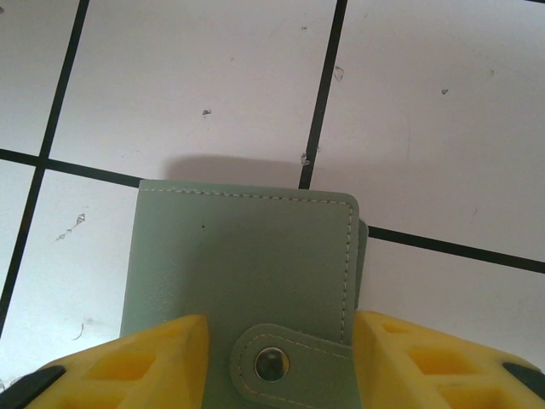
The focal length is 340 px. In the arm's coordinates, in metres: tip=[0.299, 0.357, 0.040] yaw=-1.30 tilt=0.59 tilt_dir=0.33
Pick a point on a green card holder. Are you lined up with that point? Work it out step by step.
Green card holder: pixel (266, 260)
Where the gripper would land: (280, 329)
Offset right in the image ≈ -0.004 m
Offset up in the image ≈ 0.020 m
Image right, in the arm's axes = (cos(yaw), sin(yaw)) = (cos(-1.30), sin(-1.30)) = (0.267, -0.964)
Image up, in the arm's axes = (-sin(yaw), cos(yaw)) = (0.964, 0.267)
Move = offset right · image right + offset up · image up = -0.004 · (0.267, -0.964) + 0.020 · (0.964, 0.267) = (0.018, 0.009) m
Target = tip + move = (0.299, 0.357) + (0.018, 0.009) = (0.317, 0.366) m
Length of the move = √(0.018² + 0.009²) = 0.02012 m
Lined up (within 0.02 m)? 0.02012 ≥ 0.02, so no
